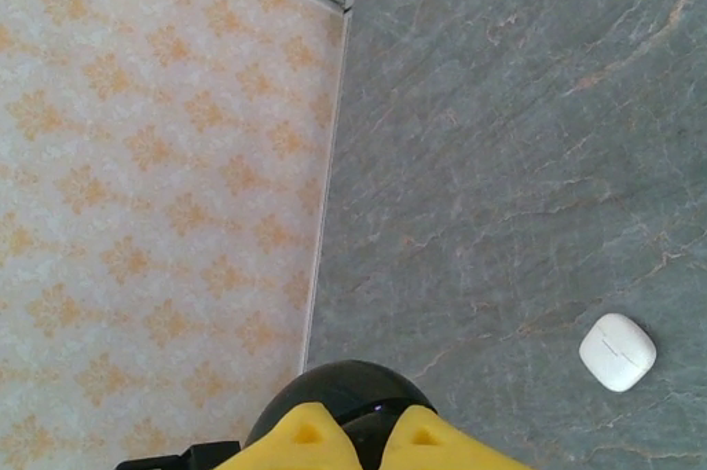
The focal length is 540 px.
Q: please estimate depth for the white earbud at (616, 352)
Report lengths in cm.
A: 35.6 cm.
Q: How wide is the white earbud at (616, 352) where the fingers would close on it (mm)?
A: I'd say 46 mm.
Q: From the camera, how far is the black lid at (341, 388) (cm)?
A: The camera is 10.9 cm from the black lid at (341, 388).
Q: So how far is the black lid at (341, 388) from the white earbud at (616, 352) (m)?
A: Around 0.302 m, point to point.
